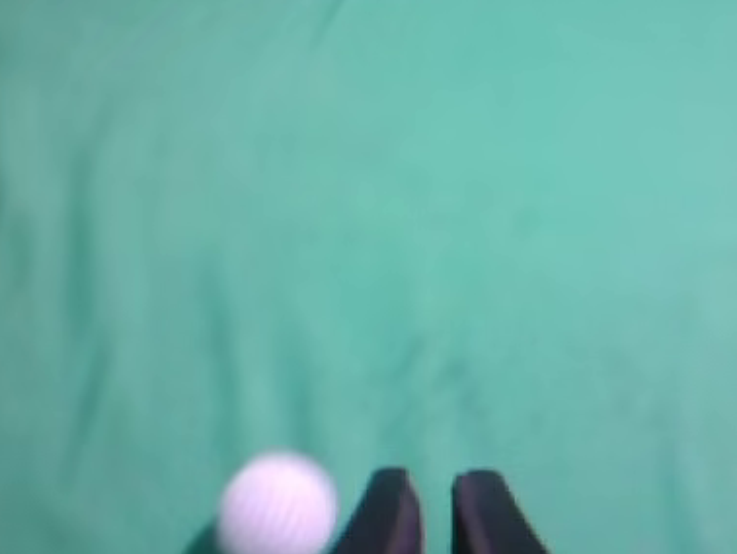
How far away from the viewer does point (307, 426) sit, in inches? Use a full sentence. Point (307, 426) appears at a camera distance of 14.3 in.
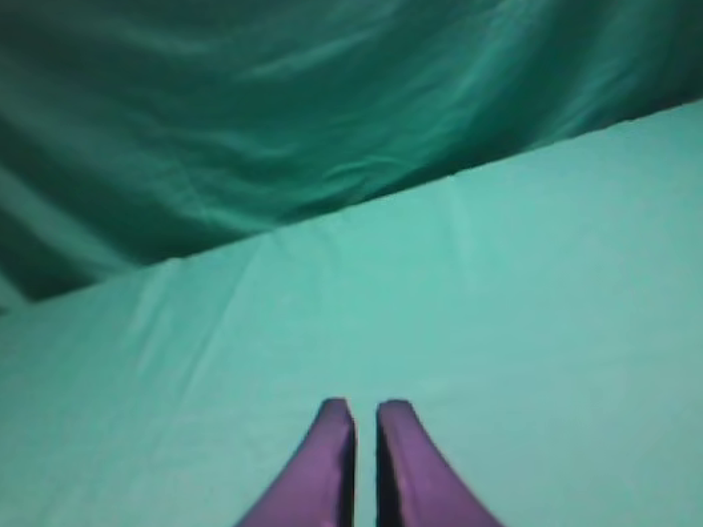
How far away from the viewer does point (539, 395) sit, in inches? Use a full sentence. Point (539, 395) appears at a camera distance of 14.7 in.
